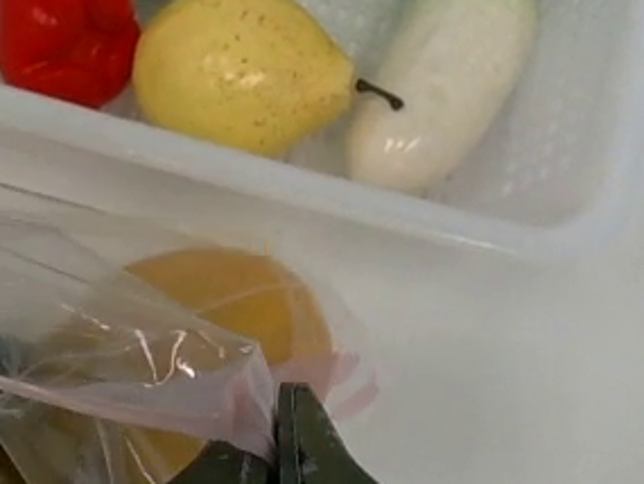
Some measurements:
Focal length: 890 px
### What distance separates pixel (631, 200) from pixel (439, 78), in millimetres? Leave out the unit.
97

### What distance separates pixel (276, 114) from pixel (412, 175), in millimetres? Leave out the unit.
64

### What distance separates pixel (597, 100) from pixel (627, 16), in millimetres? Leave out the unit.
35

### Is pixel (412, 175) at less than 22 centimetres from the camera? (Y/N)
N.

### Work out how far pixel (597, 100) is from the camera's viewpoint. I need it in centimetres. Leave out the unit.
34.4

